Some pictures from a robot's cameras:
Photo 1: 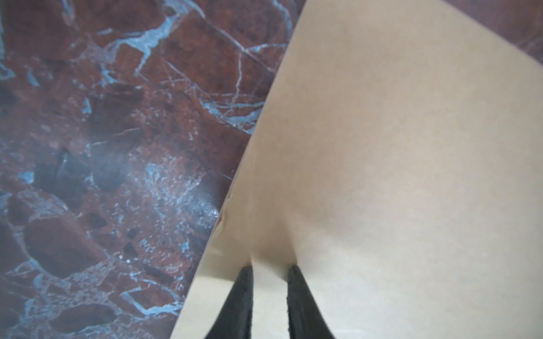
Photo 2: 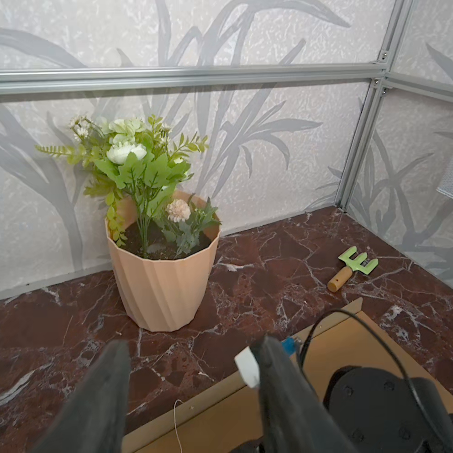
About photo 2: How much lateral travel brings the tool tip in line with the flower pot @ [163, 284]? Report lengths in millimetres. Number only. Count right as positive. -44
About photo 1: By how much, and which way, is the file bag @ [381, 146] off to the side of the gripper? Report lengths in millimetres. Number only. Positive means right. 46
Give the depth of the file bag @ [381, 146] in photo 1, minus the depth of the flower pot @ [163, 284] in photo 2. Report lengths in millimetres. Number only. -393
